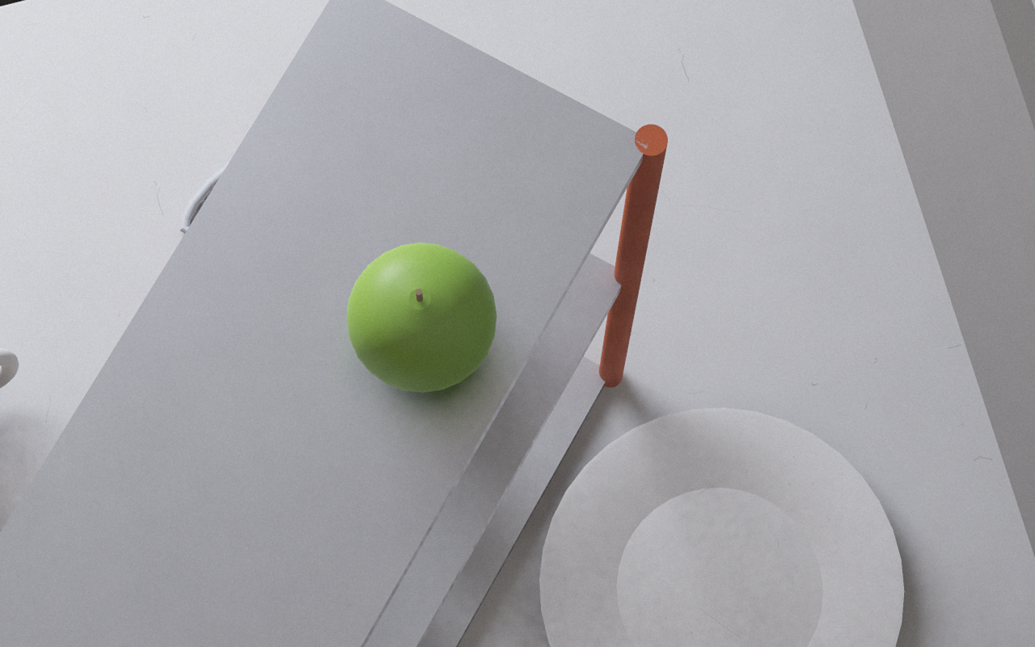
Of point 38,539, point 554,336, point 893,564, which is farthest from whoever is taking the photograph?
point 893,564

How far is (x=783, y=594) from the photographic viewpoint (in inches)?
56.71

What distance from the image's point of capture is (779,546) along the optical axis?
1448mm

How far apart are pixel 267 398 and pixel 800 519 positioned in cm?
49.2

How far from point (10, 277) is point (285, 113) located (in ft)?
1.524

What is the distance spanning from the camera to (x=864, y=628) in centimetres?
142.7

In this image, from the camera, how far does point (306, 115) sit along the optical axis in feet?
3.532

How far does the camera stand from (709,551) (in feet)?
4.746

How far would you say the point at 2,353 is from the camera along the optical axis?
4.617 feet

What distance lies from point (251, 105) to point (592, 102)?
205 millimetres

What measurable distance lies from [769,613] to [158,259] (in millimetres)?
413

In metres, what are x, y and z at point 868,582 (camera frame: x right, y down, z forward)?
(0.199, 0.147, 1.434)

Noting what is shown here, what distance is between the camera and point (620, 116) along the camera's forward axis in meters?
1.519

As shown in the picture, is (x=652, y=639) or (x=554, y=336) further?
(x=652, y=639)

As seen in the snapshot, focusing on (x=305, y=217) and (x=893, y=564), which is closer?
(x=305, y=217)

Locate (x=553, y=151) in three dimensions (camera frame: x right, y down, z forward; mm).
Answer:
(15, -73, 1073)

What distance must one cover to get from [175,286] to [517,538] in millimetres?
438

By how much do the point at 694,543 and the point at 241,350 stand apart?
0.468 m

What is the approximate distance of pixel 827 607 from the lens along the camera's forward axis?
143.8 cm

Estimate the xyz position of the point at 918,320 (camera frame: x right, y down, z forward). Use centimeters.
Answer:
(23.6, -0.2, 148.7)

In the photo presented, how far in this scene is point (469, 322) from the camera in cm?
100.2

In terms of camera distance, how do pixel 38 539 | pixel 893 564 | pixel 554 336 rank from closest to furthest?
1. pixel 38 539
2. pixel 554 336
3. pixel 893 564

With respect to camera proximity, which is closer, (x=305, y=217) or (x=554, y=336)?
(x=305, y=217)
